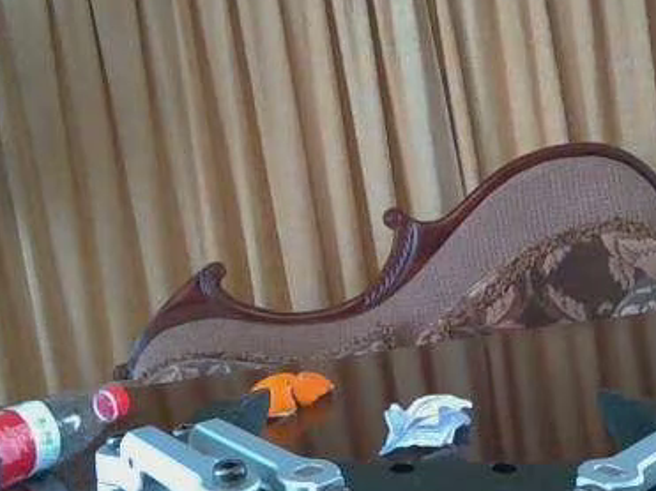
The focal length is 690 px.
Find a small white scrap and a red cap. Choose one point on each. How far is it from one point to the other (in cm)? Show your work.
Small white scrap: at (432, 419), depth ≈ 51.5 cm
Red cap: at (110, 401), depth ≈ 64.0 cm
Gap across the image ≈ 29.4 cm
Depth gap = 64.0 − 51.5 = 12.5 cm
Total distance = √(gap across the image² + depth gap²) = √(29.4² + 12.5²) = 31.9 cm
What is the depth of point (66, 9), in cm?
254.5
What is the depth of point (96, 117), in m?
2.57
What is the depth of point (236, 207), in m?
2.59
